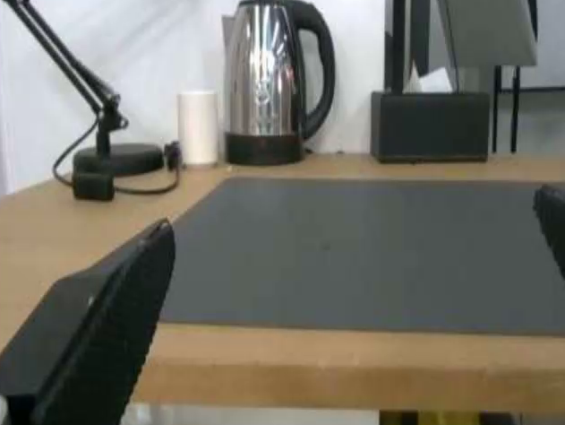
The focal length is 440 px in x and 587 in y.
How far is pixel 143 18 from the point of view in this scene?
0.910 m

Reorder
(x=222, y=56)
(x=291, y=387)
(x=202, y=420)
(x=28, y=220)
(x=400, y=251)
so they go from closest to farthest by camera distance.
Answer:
(x=291, y=387)
(x=400, y=251)
(x=28, y=220)
(x=222, y=56)
(x=202, y=420)

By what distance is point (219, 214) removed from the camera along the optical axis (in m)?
0.487

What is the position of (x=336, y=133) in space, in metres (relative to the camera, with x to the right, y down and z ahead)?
(0.113, -0.123, 0.898)

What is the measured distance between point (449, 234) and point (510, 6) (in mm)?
1606

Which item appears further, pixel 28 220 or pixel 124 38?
pixel 124 38

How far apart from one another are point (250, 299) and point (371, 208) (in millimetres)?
234

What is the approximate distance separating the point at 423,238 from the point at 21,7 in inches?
26.03

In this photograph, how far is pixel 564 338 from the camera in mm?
233

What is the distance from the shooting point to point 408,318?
265mm

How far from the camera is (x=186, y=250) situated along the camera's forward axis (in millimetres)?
387

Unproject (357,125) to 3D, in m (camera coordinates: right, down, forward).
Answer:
(0.156, -0.134, 0.889)

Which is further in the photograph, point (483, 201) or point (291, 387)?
point (483, 201)

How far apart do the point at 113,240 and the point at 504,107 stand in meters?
2.646

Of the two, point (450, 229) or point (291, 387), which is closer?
point (291, 387)

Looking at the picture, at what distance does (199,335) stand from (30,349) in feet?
0.609

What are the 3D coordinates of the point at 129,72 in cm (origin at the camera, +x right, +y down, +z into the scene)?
(-32.0, -22.2, 93.6)

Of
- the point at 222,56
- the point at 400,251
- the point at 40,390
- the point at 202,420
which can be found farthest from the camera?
the point at 202,420

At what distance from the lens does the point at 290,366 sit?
0.230m

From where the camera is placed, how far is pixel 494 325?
0.252m

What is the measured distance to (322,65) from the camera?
815mm

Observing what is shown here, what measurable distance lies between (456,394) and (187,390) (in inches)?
5.51

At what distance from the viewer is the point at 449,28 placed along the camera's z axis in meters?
1.976
